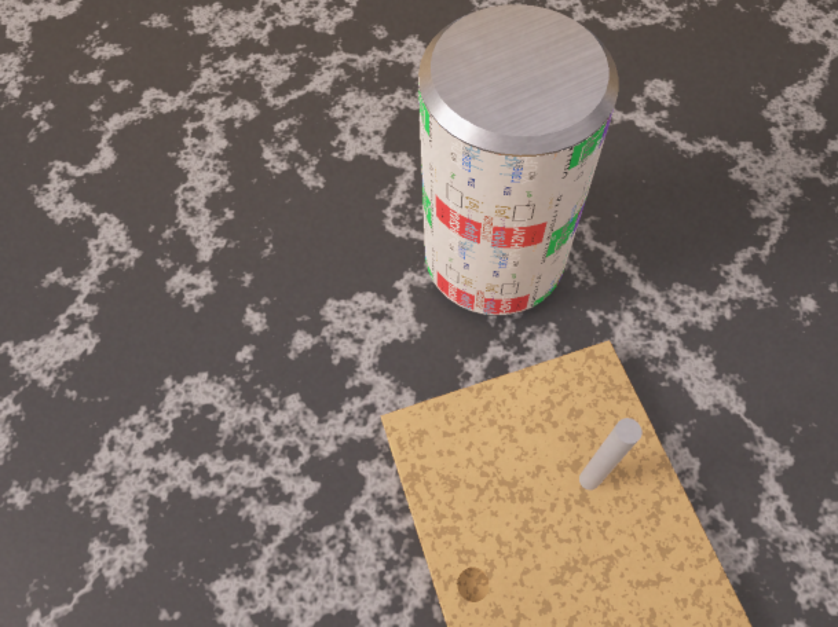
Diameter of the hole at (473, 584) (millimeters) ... 12
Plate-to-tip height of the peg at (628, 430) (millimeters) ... 67
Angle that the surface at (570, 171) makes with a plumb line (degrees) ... 0
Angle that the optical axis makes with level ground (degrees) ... 64
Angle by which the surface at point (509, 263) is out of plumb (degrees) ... 0
